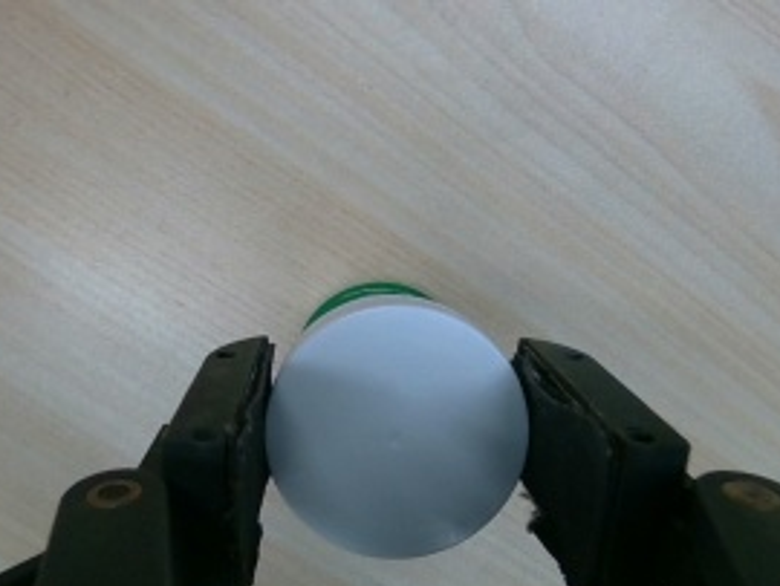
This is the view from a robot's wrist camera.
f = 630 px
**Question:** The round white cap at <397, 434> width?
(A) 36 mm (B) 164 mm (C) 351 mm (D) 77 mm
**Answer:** (A) 36 mm

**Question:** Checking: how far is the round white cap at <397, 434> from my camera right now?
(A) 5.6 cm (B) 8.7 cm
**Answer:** (B) 8.7 cm

